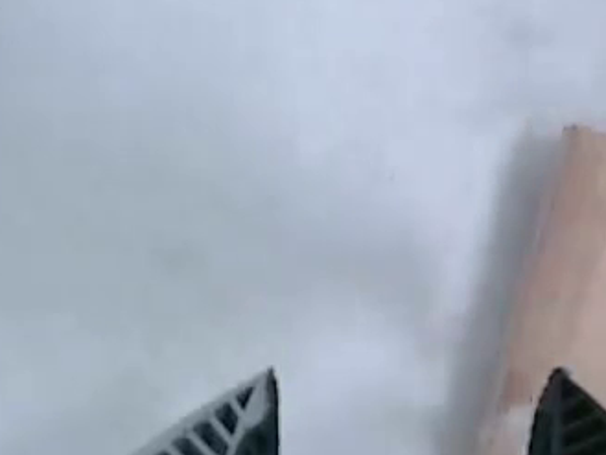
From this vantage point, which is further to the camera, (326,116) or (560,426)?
(326,116)

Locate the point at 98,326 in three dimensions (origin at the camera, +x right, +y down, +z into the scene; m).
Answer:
(-0.036, 0.018, 0.147)

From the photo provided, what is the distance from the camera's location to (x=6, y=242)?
0.147 meters

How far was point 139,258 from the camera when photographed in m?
0.146

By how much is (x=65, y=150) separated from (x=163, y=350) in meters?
0.039

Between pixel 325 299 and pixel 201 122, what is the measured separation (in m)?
0.037

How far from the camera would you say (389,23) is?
141 millimetres

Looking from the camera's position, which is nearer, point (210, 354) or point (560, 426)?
point (560, 426)

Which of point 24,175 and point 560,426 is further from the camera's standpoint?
point 24,175

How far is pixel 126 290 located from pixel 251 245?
2.3 centimetres

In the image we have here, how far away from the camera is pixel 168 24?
0.472ft

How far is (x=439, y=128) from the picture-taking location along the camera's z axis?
14.1cm

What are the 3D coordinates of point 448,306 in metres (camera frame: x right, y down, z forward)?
(0.025, 0.014, 0.142)

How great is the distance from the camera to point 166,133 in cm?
14.5

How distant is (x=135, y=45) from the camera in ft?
0.474

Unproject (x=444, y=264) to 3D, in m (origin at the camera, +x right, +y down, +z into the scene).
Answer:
(0.024, 0.006, 0.142)

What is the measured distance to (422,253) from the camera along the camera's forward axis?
0.142 meters

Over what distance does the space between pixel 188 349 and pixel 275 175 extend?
0.111 ft

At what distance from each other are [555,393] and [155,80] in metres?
0.083

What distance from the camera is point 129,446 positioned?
0.483 feet
